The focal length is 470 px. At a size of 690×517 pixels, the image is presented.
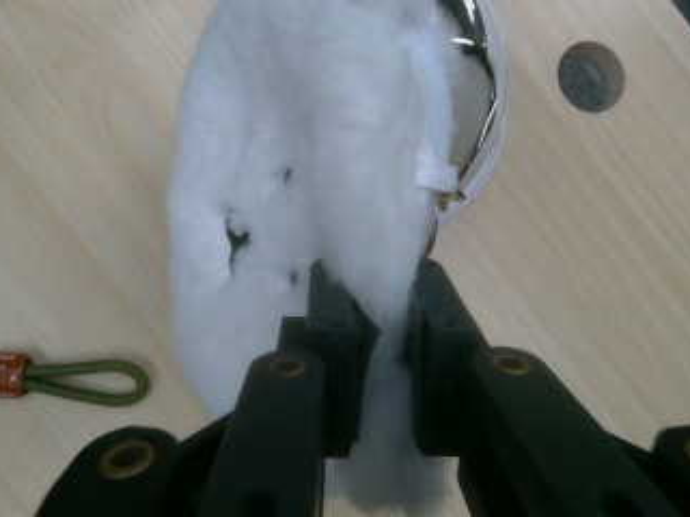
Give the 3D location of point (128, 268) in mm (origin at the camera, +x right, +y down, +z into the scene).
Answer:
(-128, 6, 271)

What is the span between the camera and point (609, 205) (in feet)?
1.046

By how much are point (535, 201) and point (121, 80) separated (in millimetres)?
270

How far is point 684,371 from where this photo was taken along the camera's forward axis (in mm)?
321

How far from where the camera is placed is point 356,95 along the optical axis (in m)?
0.093

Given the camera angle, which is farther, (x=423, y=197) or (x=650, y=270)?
(x=650, y=270)

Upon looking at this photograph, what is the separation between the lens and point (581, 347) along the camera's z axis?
30.9cm

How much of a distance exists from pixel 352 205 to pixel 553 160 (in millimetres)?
266

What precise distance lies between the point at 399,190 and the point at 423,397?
4.0 cm

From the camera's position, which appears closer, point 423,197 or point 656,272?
point 423,197

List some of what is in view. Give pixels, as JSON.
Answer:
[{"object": "pouch", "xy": [305, 184]}]

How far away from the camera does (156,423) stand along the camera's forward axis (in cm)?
26.9

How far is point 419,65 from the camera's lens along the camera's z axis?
98mm

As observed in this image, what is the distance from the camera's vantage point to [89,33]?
0.274 metres

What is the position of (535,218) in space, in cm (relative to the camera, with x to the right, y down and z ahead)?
(12.4, -2.6, 31.0)

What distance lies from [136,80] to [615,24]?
322mm

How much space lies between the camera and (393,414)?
91mm

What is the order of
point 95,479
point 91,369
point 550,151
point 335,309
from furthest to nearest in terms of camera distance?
point 550,151
point 91,369
point 335,309
point 95,479
